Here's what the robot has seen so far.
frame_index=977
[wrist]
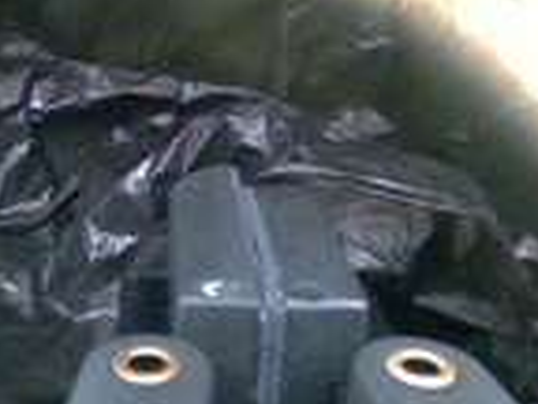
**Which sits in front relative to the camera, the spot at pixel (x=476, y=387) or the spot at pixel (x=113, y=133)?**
The spot at pixel (x=476, y=387) is the nearer one.

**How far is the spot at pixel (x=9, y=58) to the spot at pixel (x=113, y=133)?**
My estimate is 1.1 inches.

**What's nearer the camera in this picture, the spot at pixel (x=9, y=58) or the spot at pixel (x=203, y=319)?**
The spot at pixel (x=203, y=319).

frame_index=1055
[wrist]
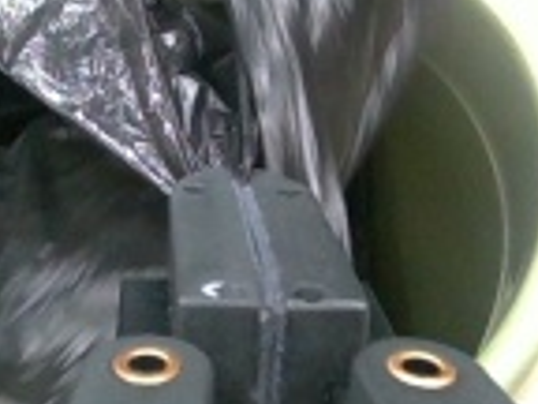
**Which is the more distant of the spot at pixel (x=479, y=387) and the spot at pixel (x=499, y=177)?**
It's the spot at pixel (x=499, y=177).

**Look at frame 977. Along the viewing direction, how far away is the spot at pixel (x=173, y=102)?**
Somewhere near 6.0 inches.

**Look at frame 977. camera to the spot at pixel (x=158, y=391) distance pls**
Roughly 2.7 inches from the viewpoint.

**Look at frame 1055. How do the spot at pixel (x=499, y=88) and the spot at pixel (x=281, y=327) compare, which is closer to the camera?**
the spot at pixel (x=281, y=327)

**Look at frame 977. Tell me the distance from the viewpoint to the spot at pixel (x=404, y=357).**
Estimated at 3.0 inches.

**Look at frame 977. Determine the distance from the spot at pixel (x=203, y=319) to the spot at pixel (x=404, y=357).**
Looks like 0.7 inches.

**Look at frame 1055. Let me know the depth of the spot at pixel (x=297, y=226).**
Approximately 3.7 inches.

